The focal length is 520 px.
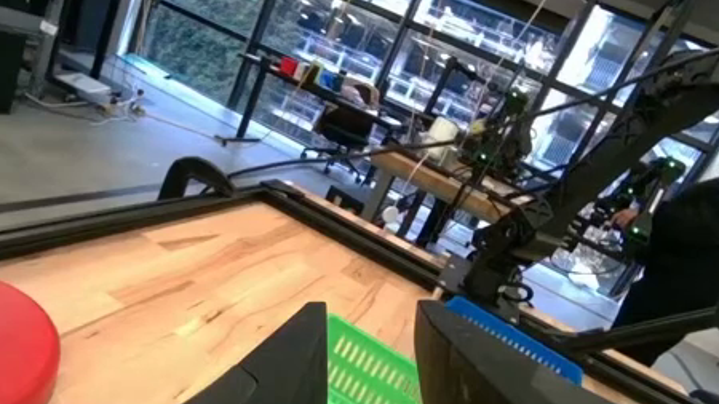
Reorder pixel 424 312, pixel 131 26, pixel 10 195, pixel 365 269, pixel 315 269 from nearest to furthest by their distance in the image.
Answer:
pixel 424 312 → pixel 315 269 → pixel 365 269 → pixel 10 195 → pixel 131 26

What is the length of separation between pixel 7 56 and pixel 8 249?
10.384 feet

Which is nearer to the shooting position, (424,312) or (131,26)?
(424,312)

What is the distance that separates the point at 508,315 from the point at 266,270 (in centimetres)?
36.8

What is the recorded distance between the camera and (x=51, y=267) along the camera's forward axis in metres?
0.41

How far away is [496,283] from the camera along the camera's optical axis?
0.75m

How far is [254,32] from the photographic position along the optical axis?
419.8cm

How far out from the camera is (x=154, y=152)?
3430 millimetres

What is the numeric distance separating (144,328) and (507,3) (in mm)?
3811

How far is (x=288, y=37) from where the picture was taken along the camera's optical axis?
13.662ft

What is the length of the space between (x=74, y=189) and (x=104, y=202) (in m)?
0.15

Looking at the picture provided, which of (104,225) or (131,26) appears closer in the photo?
(104,225)

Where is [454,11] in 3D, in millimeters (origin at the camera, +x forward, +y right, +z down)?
(3800, 667, -1343)

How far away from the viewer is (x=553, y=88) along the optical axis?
3680 mm

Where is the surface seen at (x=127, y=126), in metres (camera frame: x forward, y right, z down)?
(3.707, -1.695, -0.546)

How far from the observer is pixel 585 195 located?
68.3 cm

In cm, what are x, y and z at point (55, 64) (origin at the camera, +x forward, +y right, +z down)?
(382.5, -229.9, -103.7)

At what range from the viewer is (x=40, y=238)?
1.402 ft

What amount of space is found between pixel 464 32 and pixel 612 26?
0.96 metres

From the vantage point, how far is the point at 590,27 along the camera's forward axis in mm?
3610

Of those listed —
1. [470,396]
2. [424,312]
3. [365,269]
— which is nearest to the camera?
[470,396]

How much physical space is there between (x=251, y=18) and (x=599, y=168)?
13.183ft
